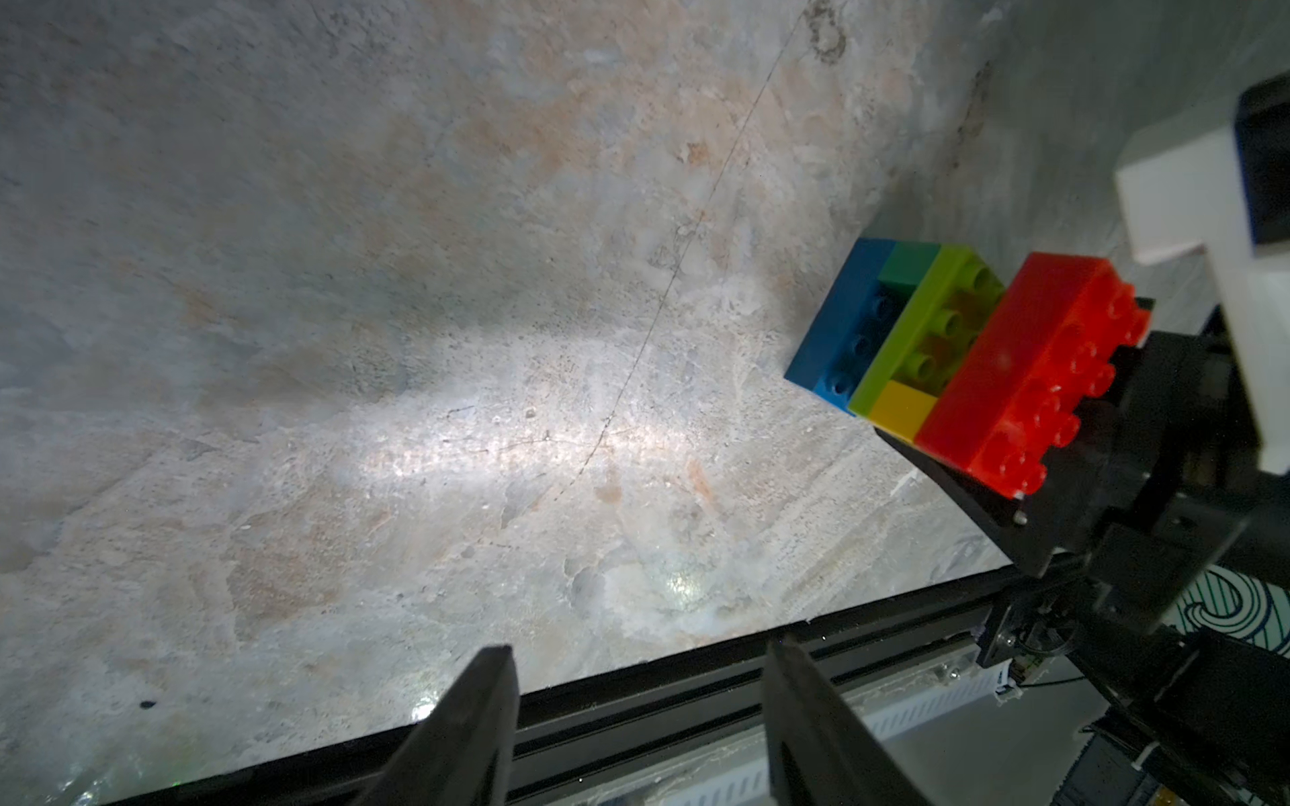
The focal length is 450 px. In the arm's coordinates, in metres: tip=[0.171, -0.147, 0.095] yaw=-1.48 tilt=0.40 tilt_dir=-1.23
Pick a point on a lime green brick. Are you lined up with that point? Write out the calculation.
Lime green brick: at (947, 311)
Spot straight below the gripper: (548, 468)
Gap right in the image ≈ 0.132 m
Gap up in the image ≈ 0.054 m
Image right, in the arm's axes = (cos(yaw), sin(yaw)) = (cos(-1.48), sin(-1.48)) = (0.091, -0.996)
Image up, in the arm's axes = (-sin(yaw), cos(yaw)) = (0.996, 0.091)
Move = gap right * image right + gap up * image up = 0.132 * (0.091, -0.996) + 0.054 * (0.996, 0.091) = (0.066, -0.127) m
New position = tip + move = (0.171, -0.147) + (0.066, -0.127) = (0.237, -0.274) m
Distance to move = sqrt(0.066^2 + (-0.127)^2) = 0.143 m
Lined up (within 0.02 m)? 0.143 >= 0.02, so no
